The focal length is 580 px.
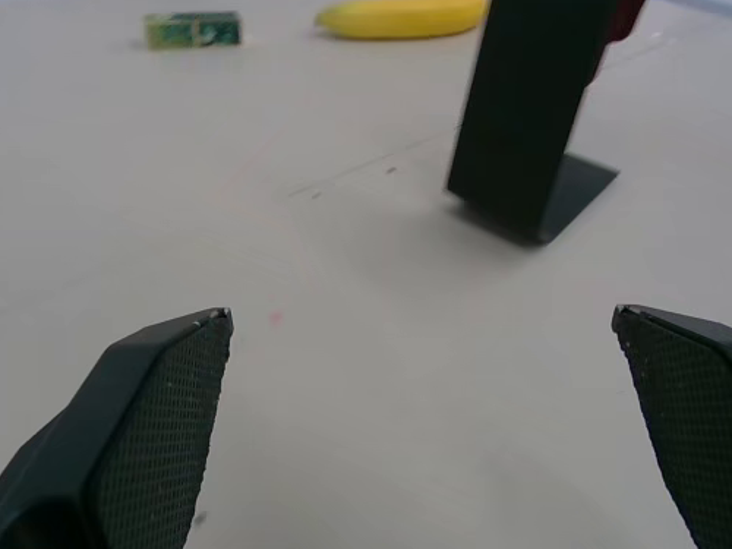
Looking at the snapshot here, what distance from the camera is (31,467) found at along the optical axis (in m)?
0.06

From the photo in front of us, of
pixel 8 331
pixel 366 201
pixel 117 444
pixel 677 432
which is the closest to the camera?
pixel 117 444

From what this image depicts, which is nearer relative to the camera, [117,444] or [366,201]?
[117,444]

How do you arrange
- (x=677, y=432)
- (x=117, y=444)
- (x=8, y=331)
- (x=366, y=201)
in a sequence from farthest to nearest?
(x=366, y=201) > (x=8, y=331) > (x=677, y=432) > (x=117, y=444)

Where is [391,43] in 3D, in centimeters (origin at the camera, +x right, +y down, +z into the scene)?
(2.1, -19.4, 48.1)

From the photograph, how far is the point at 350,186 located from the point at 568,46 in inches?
5.00

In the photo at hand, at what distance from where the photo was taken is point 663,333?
3.36 inches

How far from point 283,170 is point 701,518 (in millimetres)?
262

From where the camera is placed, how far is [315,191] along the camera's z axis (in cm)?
29.3

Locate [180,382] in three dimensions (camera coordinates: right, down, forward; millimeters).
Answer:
(-26, 15, 80)

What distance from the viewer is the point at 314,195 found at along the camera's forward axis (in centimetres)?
29.0

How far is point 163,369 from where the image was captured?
0.241 ft

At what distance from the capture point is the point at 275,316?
0.721 feet

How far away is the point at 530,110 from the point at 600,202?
98mm

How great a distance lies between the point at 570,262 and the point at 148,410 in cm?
23.1

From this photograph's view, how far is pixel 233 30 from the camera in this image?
1.446ft

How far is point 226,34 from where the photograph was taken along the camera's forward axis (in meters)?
0.44

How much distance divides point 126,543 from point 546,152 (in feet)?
0.72

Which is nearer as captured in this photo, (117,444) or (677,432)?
(117,444)

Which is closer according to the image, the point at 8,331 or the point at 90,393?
the point at 90,393

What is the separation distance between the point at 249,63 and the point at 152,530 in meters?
0.40

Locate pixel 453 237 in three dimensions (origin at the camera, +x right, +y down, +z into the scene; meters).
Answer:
(0.041, -0.017, 0.272)

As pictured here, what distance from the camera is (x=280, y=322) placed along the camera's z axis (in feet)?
0.71
